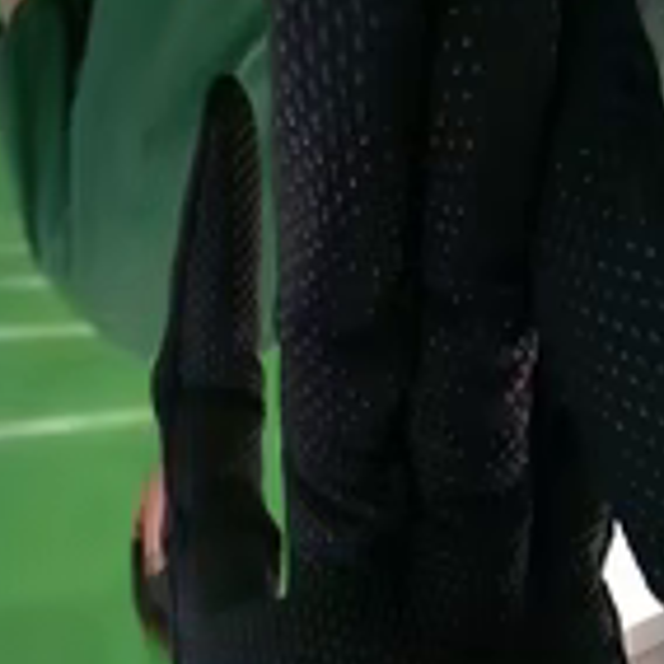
Where along the depth axis is the point at x=72, y=586, counting from the camera?
=> About 46 in.
camera to the point at x=109, y=563 distance pls
=> About 47 in.
How far into the scene is the point at x=147, y=180, counting from the camera?
=> About 28 in.
I want to know how far the point at x=240, y=63 is from the point at x=72, y=586.
=> About 32 in.
The point at x=49, y=404 and the point at x=212, y=16: distance?
=> About 26 in.
Is the point at x=240, y=63 nearer than 55 in to the camera or not?
=> Yes.
How far is the point at x=44, y=367 to the point at x=147, y=180?
=> About 19 in.
The point at x=44, y=367 and the point at x=212, y=16: which of them is farther from the lens?
=> The point at x=44, y=367.
